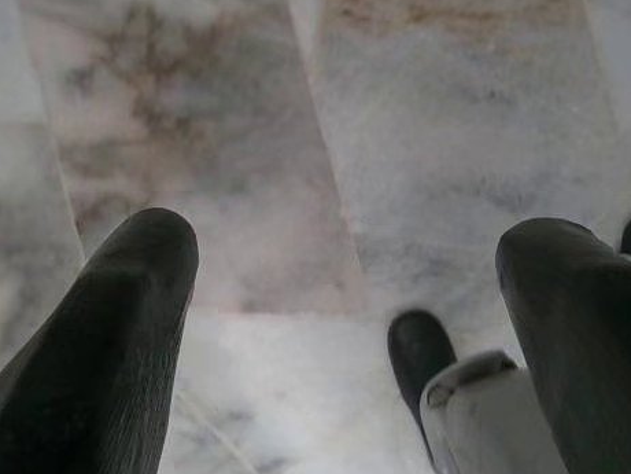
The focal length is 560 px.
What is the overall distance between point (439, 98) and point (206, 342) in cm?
38.3

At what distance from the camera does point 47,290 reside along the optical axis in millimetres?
659

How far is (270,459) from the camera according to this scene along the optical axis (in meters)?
0.650

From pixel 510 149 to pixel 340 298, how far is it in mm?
252

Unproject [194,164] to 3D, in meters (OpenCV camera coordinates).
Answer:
(-0.139, -0.084, 0.637)

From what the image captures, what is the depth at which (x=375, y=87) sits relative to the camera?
620mm

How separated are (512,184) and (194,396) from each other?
0.434m

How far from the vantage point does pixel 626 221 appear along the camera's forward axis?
614mm

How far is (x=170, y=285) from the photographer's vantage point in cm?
8.6

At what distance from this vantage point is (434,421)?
0.320 m

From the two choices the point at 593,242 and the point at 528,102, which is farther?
the point at 528,102

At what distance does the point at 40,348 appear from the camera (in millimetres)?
64

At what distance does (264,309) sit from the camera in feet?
2.098

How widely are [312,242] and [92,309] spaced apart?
0.563 meters

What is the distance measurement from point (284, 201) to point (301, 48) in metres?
0.174

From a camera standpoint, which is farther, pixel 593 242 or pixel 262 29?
pixel 262 29

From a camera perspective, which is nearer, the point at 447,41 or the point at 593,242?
the point at 593,242

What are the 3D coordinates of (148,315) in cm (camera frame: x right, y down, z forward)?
(-2.2, 1.0, 7.4)

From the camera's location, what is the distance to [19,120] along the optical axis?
651 mm

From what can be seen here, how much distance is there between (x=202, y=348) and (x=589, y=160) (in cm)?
48.3

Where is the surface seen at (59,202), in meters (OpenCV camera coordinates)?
(-0.301, -0.041, 0.652)
